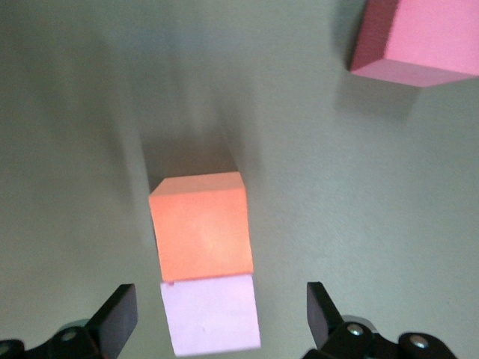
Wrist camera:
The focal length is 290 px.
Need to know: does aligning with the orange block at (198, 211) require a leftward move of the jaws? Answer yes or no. Yes.
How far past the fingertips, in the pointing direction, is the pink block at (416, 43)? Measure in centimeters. 1.5 cm.
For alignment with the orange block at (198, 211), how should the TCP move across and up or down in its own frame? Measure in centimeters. 1.6 cm to the left, 3.8 cm up.
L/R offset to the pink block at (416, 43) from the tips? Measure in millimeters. 111 mm to the right.
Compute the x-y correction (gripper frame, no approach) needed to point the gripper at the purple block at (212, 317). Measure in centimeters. 0.9 cm to the left, 3.8 cm down.
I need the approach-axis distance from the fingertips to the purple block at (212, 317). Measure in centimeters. 3.0 cm.
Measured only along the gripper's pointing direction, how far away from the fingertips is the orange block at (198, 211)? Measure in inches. 0.9 in.
